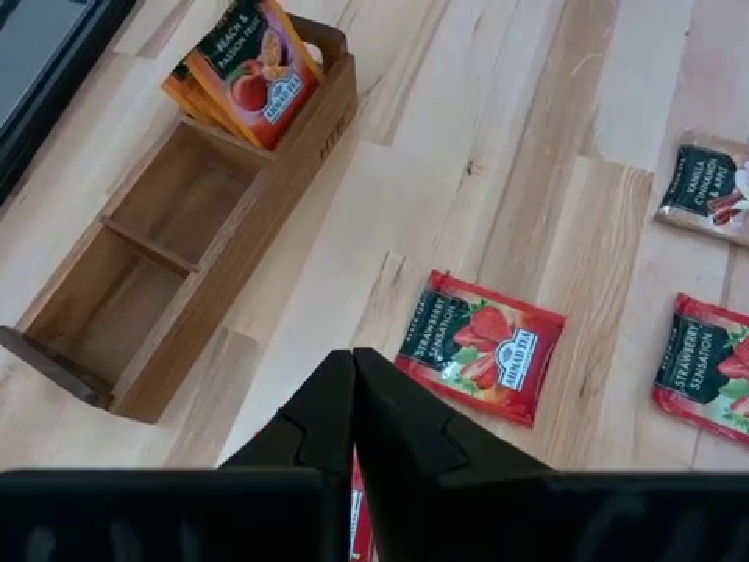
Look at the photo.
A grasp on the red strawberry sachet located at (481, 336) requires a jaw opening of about 3 inches.
